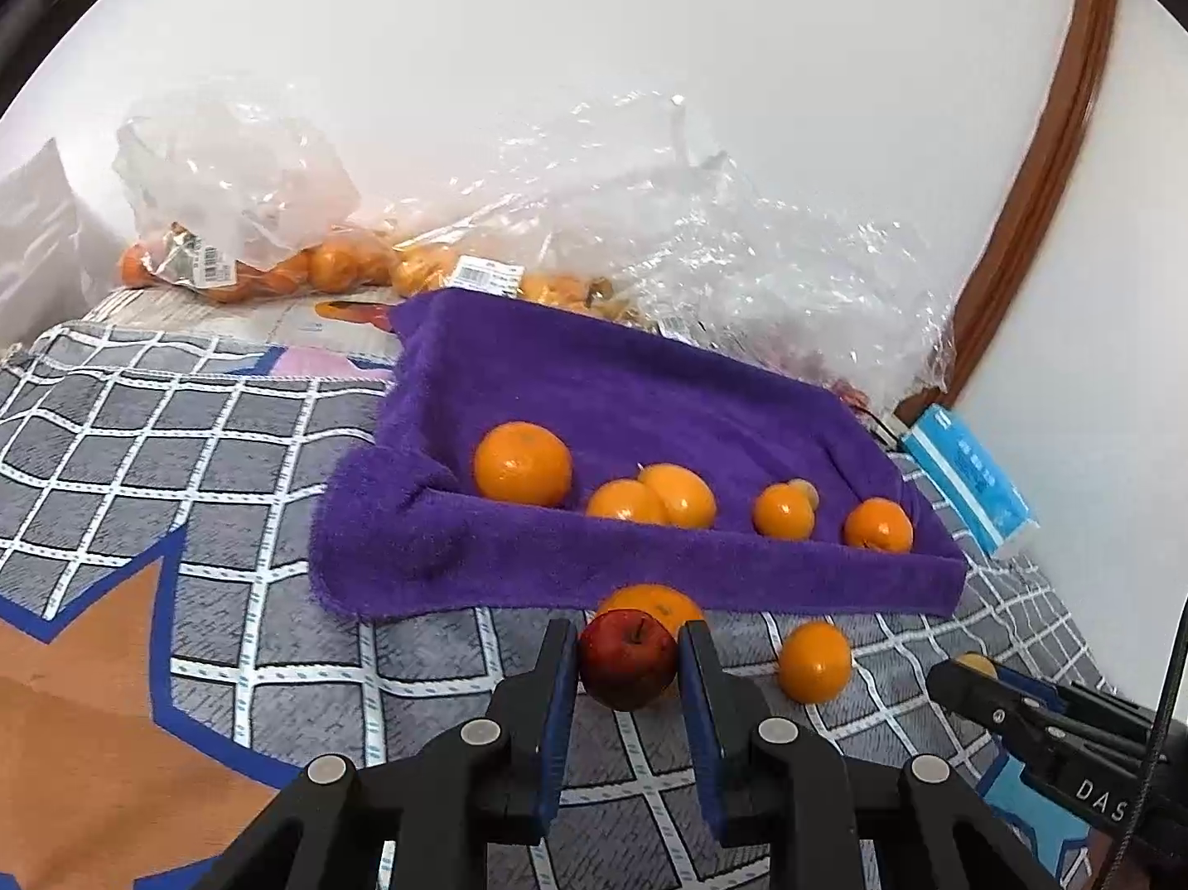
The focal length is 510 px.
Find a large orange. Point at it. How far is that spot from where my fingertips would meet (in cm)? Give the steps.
Where the fingertips would meet: pixel (626, 638), depth ≈ 13.1 cm
Large orange: pixel (673, 608), depth ≈ 16.7 cm
Ahead = object depth - fingertip depth = 16.7 - 13.1 = 3.6 cm
Right of the fingertips ≈ 1.6 cm
Down from the fingertips ≈ -0.1 cm
Distance = sqrt(ahead^2 + right^2 + down^2) = sqrt(3.6^2 + 1.6^2 + (-0.1)^2) = 3.9 cm
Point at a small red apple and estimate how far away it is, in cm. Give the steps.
Pixel: (627, 649)
Edge pixels: (589, 623), (659, 693)
Size in pixels = sqrt((659 - 589)^2 + (693 - 623)^2) = 99 px
Actual size ≈ 2.3 cm
Distance from the camera = focal length * actual size / size in pixels = 510 * 2.3 / 99 = 11.8 cm
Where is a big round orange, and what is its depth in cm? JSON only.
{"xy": [692, 507], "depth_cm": 21.9}
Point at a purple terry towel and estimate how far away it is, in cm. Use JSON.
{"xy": [407, 537], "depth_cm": 14.3}
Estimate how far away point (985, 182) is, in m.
0.470
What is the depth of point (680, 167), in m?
0.386
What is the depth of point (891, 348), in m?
0.515
